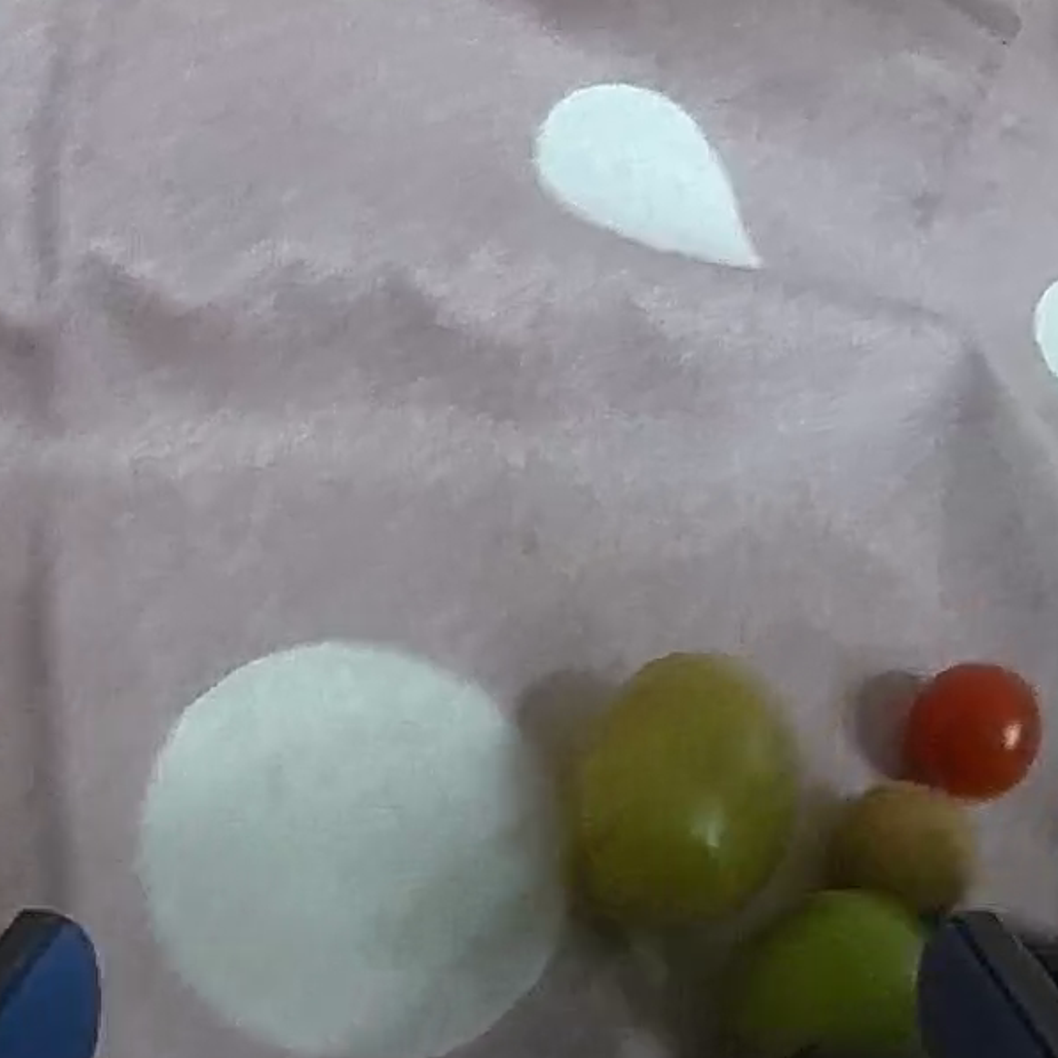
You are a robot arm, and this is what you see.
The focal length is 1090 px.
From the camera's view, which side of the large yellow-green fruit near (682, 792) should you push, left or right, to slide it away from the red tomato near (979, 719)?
right
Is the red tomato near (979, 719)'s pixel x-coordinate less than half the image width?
no
